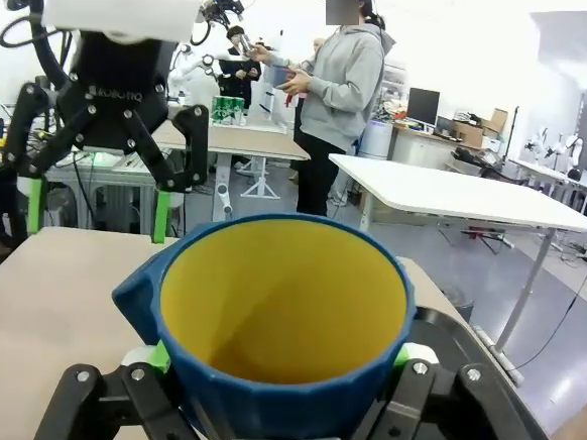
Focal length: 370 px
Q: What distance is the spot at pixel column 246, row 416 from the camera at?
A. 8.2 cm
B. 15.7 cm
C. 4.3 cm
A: A. 8.2 cm
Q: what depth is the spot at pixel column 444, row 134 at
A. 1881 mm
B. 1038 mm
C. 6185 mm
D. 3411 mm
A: D. 3411 mm
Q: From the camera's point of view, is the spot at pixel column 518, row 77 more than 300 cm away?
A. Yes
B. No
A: A. Yes
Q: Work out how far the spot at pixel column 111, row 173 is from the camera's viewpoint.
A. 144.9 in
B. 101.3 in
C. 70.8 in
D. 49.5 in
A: D. 49.5 in
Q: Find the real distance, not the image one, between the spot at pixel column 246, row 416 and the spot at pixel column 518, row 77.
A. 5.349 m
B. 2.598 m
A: A. 5.349 m
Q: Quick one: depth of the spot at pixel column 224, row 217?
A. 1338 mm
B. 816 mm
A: A. 1338 mm
